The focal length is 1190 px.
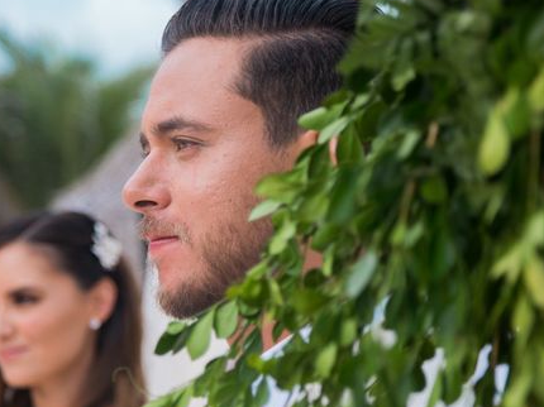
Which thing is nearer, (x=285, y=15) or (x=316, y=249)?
(x=316, y=249)

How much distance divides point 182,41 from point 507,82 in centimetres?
143

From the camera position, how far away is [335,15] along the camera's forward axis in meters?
2.32

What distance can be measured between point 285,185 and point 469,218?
7.7 inches

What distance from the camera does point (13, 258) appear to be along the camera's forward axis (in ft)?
14.0

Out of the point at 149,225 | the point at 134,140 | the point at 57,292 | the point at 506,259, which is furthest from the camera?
the point at 134,140

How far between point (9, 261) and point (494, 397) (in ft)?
11.3

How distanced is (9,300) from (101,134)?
18.9 meters

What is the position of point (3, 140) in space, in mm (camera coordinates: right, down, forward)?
(-5181, -1205, 23081)

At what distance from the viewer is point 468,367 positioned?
3.23 ft

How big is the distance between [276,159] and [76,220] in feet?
8.13

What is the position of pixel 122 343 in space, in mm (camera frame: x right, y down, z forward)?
(-537, 501, 4257)

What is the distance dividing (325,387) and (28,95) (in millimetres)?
22297

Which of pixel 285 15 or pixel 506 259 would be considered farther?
pixel 285 15

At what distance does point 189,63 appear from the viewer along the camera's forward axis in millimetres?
2127

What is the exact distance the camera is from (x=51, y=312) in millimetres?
4156

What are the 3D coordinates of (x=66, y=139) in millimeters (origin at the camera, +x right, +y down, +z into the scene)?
(-3867, -1200, 22511)

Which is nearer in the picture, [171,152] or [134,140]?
[171,152]

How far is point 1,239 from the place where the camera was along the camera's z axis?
4.31 meters

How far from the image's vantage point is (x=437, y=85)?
874 mm

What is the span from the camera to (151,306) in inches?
190

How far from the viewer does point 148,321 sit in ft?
16.1

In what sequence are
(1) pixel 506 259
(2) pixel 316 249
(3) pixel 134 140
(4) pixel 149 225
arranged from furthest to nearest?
(3) pixel 134 140, (4) pixel 149 225, (2) pixel 316 249, (1) pixel 506 259
